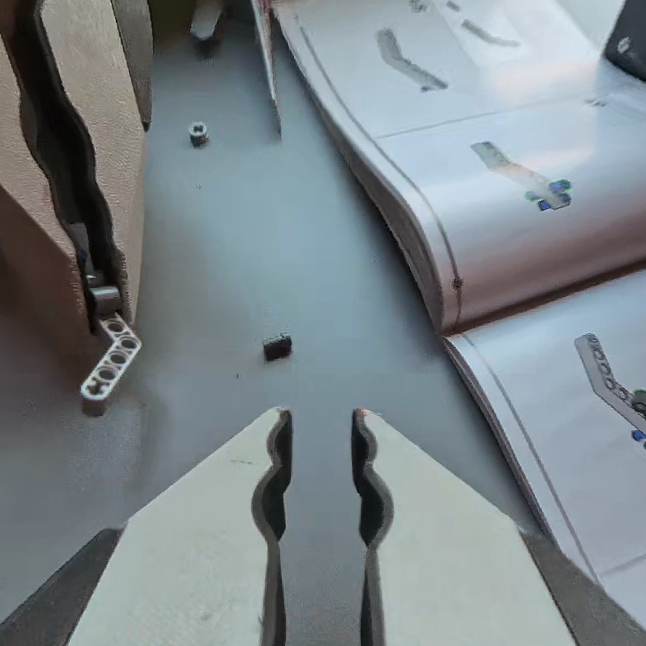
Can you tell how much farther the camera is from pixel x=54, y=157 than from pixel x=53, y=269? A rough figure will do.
3 centimetres
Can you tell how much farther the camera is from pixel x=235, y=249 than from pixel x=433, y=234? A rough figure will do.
3 centimetres
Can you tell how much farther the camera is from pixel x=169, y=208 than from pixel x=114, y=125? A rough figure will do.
5 centimetres
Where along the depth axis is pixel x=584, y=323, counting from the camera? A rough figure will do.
21 centimetres
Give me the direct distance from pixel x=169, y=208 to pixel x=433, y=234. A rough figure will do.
11 centimetres
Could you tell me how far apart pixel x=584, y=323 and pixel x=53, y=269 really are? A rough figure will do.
17 centimetres
